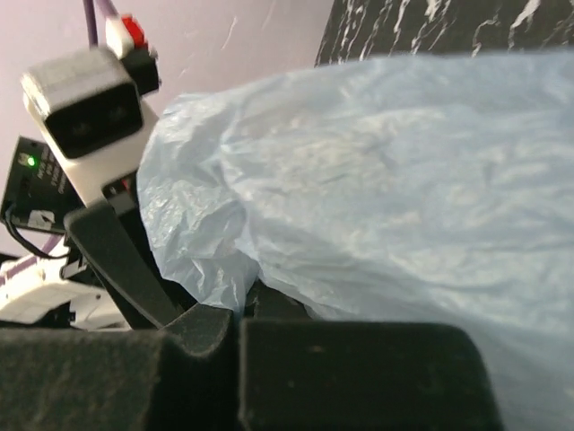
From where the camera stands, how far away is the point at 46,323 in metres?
0.468

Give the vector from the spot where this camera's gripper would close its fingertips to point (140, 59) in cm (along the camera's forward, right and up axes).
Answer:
(2.2, -5.2, 8.9)

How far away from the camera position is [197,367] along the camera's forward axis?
0.146 feet

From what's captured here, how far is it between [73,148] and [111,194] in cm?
2.7

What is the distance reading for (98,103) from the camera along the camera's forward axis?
0.168m

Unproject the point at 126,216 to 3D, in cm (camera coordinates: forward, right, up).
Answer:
(18.2, -7.7, -0.1)

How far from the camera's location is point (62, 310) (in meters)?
0.466

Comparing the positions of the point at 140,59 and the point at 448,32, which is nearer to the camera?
the point at 140,59

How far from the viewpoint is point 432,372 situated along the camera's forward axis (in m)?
0.031

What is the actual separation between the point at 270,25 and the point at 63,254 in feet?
1.723

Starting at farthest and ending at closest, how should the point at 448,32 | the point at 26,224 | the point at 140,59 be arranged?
the point at 448,32, the point at 26,224, the point at 140,59

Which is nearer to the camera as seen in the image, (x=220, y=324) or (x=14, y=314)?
(x=220, y=324)

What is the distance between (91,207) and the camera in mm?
176

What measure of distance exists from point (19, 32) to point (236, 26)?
0.335m

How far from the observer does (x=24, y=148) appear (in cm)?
25.7

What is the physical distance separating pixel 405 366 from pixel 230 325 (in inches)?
2.14

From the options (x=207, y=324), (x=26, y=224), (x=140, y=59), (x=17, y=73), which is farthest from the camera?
(x=17, y=73)

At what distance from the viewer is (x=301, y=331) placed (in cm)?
3.4

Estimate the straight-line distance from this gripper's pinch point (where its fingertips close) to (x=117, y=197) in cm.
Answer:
8.5

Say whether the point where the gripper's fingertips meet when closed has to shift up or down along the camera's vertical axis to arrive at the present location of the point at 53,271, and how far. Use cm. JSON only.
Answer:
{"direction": "down", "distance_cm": 3.3}

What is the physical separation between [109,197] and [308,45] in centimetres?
60.2

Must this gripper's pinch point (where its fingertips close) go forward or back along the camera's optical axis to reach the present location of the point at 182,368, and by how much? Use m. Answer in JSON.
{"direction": "back", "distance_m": 0.106}

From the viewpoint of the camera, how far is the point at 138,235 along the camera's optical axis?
183 mm

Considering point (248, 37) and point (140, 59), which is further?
point (248, 37)

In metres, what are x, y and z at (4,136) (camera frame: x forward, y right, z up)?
(0.622, -0.470, 0.130)

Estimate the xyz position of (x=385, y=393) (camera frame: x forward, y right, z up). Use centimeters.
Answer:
(3.0, 0.8, -1.4)

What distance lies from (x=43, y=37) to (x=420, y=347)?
72.7 cm
